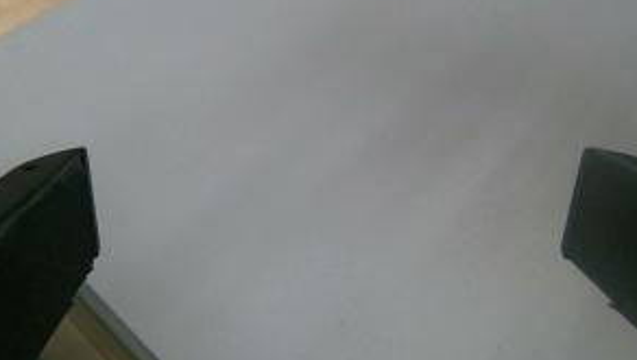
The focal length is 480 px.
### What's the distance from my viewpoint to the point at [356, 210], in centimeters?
28.4

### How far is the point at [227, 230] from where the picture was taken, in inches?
10.4

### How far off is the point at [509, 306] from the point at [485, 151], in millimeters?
104

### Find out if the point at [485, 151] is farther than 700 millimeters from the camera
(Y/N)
N.

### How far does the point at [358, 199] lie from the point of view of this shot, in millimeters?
288

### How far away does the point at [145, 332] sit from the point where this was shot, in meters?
0.228

